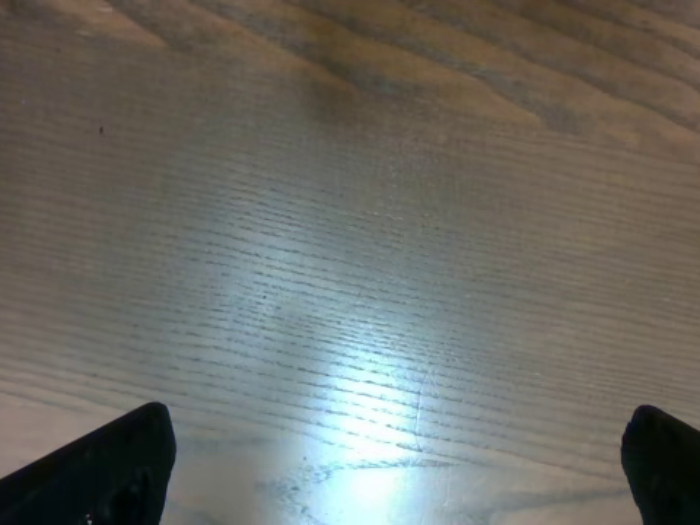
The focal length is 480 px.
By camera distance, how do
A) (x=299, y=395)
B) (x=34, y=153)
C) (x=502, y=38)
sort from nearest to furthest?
1. (x=502, y=38)
2. (x=34, y=153)
3. (x=299, y=395)

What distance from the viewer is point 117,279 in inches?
9.22

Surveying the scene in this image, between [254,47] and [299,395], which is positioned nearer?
[254,47]

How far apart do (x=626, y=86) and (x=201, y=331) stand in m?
0.229

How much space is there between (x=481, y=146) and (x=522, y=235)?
4.7 centimetres

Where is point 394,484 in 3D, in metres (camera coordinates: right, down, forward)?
(0.026, 0.126, 0.267)

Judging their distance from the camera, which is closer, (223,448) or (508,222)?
(508,222)

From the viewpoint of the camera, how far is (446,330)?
0.237 meters

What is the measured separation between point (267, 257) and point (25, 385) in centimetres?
14.3

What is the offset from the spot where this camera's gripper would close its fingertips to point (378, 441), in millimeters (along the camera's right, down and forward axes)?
(8, 64, 163)

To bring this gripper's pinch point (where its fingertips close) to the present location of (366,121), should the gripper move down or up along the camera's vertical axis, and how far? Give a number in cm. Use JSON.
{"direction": "up", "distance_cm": 9.6}

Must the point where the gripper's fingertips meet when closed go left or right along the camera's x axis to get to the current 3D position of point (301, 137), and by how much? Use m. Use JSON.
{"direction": "left", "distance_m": 0.029}

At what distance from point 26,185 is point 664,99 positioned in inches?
11.30

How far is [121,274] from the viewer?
23.3 cm

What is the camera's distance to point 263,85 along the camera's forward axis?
20.5 centimetres

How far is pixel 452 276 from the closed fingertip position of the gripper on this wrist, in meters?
0.143

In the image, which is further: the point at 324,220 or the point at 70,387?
the point at 70,387

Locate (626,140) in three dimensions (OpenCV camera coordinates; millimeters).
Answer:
(127, -56, 205)

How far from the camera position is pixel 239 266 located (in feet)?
0.755

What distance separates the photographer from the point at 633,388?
24.4cm

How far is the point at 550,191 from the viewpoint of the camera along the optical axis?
21.4 centimetres

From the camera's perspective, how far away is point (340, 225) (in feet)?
0.730

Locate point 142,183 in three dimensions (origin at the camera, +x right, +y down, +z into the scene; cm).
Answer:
(-9.2, -3.5, 22.0)

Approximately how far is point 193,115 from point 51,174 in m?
0.069

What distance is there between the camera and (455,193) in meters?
0.216

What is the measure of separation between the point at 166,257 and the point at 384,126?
0.118 meters

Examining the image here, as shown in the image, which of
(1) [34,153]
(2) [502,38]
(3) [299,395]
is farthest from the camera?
(3) [299,395]
